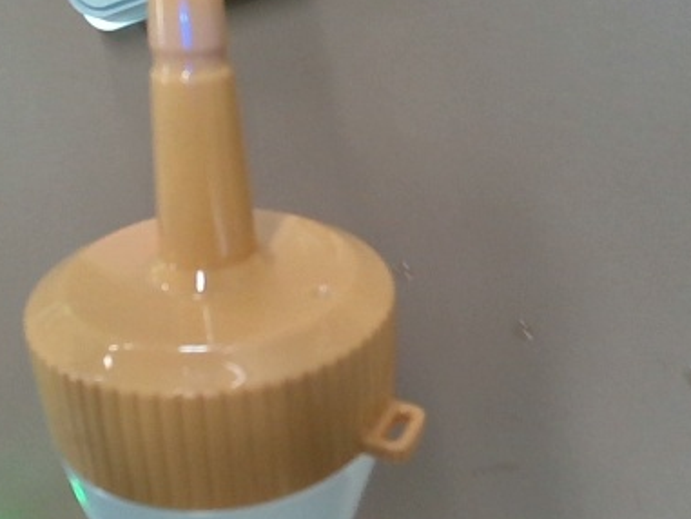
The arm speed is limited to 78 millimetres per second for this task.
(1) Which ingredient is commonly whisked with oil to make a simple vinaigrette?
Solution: Vinegar
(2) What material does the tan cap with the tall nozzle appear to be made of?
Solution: Glossy plastic
(3) I want to know how far pixel (579, 147) is from the camera. Say it as you would aloud.
Solution: Thirty-five centimetres.
(4) Depth reading at pixel (9, 227)? Say it as you would aloud.
Solution: Forty-seven centimetres.
(5) what depth is the sauce bottle seen at (214, 416) at
Say it as you would aloud.
Solution: Eight centimetres.
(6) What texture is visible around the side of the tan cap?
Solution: The side of the cap is covered with vertical ridges.
(7) Which of these is closer to the viewer: pixel (432, 102) or pixel (253, 278)?
Solution: Pixel (253, 278).
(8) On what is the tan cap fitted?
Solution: On a pale, translucent bottle
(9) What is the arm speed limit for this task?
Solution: 78 millimetres per second
